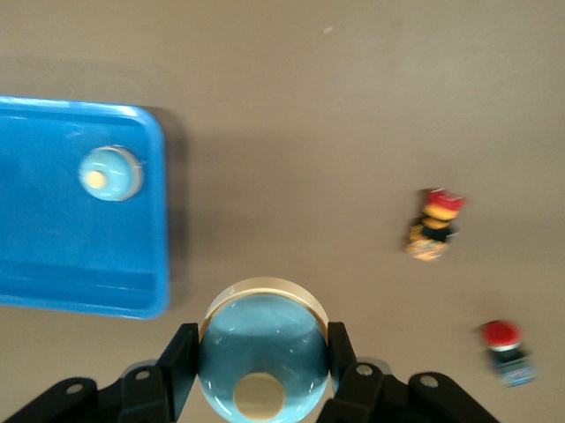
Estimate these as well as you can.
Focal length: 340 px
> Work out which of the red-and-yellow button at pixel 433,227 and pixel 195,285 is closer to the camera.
The red-and-yellow button at pixel 433,227.
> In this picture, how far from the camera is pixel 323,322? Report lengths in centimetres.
Around 14.9 centimetres.
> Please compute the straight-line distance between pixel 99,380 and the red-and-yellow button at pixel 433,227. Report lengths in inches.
Around 20.5 inches.
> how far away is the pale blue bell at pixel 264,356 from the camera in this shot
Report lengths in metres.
Around 0.133 metres.
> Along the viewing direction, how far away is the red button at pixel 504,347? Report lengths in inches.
Around 16.0 inches.
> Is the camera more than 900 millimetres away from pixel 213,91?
Nope.
